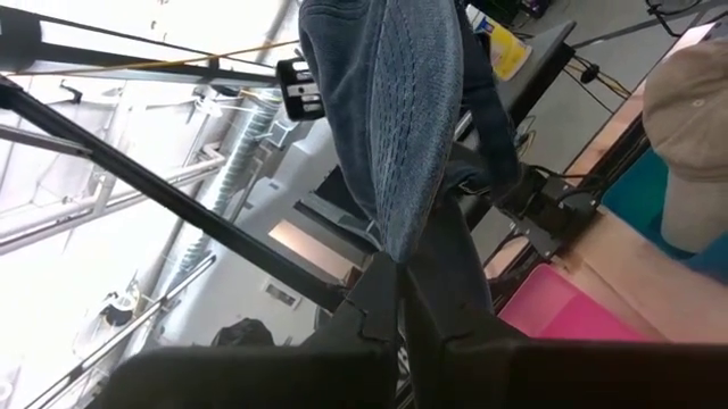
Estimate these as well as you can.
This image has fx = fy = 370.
> Say which is nearer to the lens: pixel x=648, y=27 or pixel x=684, y=24.
Pixel x=684, y=24, I think.
> How much further from the camera does pixel x=555, y=200 appear to be than the tan cap located at x=694, y=114? [meters]
It's 0.249 m farther away.
> Which of these two is further from the camera: pixel x=702, y=269, the brim located at x=397, y=102?
The farther one is pixel x=702, y=269.
> which is deeper pixel x=141, y=61 or pixel x=405, y=280
Pixel x=141, y=61 is deeper.
> Range to pixel x=648, y=199? [meters]
Approximately 0.480 m.
